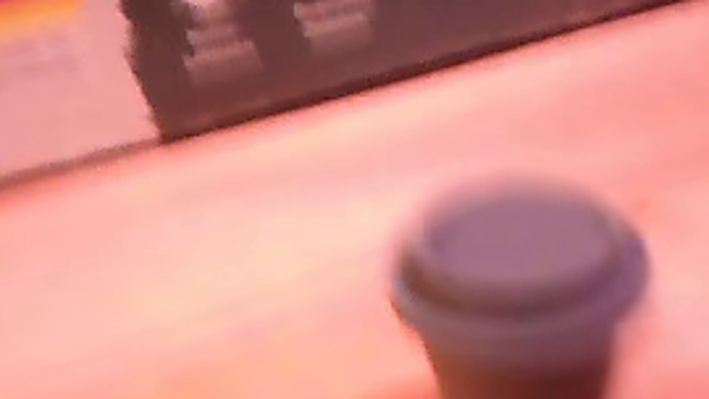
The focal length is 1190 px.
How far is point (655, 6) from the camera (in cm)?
29.5
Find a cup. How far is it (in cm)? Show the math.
Location: (521, 274)
Opposite edges: (393, 298), (611, 367)
Apparent span = √((611 − 393)² + (367 − 298)²) = 229 px
Actual span ≈ 3.0 cm
Depth = focal length × actual span / apparent span = 1190 × 3.0 / 229 = 15.6 cm
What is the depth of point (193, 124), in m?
0.249
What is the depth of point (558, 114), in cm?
25.8
